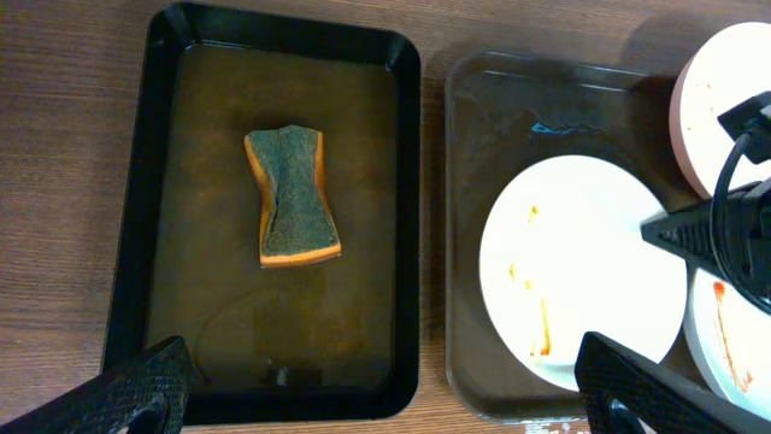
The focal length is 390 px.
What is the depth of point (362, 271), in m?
0.296
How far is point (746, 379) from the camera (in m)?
0.339
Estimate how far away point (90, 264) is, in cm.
26.2
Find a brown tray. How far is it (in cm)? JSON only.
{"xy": [464, 181], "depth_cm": 32.5}
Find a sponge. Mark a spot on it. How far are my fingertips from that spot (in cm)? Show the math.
Where the fingertips would meet: at (382, 356), depth ≈ 9.5 cm
Sponge: at (293, 197), depth ≈ 26.8 cm
Ahead = object depth - fingertip depth = 26.8 - 9.5 = 17.3 cm
Right of the fingertips ≈ -6.3 cm
Down from the fingertips ≈ -4.8 cm
Straight-line distance = √(ahead² + right² + down²) = √(17.3² + (-6.3)² + (-4.8)²) = 19.0 cm
